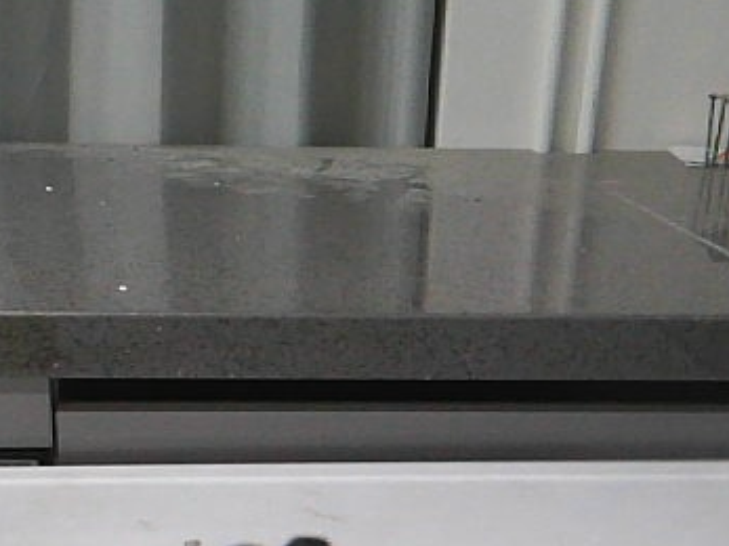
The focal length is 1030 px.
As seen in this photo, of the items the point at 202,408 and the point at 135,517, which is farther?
the point at 202,408

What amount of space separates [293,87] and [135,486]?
70.1 cm

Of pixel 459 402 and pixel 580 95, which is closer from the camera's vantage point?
pixel 459 402

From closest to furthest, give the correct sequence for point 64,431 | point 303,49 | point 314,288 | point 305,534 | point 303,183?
1. point 305,534
2. point 64,431
3. point 314,288
4. point 303,183
5. point 303,49

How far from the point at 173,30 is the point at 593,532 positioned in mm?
789

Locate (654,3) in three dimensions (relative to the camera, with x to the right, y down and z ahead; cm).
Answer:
(32.3, -30.1, 122.7)

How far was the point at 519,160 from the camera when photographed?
1.15 meters

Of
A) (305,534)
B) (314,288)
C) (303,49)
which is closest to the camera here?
(305,534)

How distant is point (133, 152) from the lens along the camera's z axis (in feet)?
3.61

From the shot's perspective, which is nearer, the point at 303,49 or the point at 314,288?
the point at 314,288

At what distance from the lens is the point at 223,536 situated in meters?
0.53

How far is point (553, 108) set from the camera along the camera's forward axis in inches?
48.23

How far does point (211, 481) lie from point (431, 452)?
0.14m

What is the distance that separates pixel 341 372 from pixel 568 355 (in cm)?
13.2

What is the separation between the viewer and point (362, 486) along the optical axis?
589 millimetres

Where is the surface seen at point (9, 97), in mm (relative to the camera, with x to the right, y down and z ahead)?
(-396, -196, 1145)

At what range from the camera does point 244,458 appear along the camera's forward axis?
2.017 feet

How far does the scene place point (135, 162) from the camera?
1043mm

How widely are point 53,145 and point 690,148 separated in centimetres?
73.7

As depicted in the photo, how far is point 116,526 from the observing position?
1.730ft

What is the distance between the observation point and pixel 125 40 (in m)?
1.15

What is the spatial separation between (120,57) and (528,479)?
75.2 cm

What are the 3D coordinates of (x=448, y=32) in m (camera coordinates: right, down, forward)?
(0.092, -0.269, 1.197)
